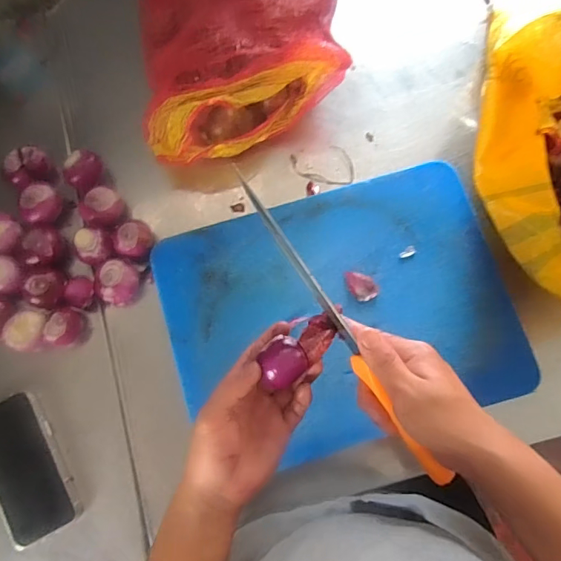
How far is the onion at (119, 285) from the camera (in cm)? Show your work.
Endpoints: (119, 259), (119, 308)
Physical size ≈ 6.0 cm
Size in the image = 308 - 259 = 49 px
Focal length ≈ 450 px
Distance = focal length × physical size / size in the image = 450 × 6.0 / 49 = 55.1 cm
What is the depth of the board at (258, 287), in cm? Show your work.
Endpoints: (177, 372), (500, 272)
Physical size ≈ 39.9 cm
Size in the image = √((500 - 177)² + (372 - 272)²) = 338 px
Distance = focal length × physical size / size in the image = 450 × 39.9 / 338 = 53.1 cm
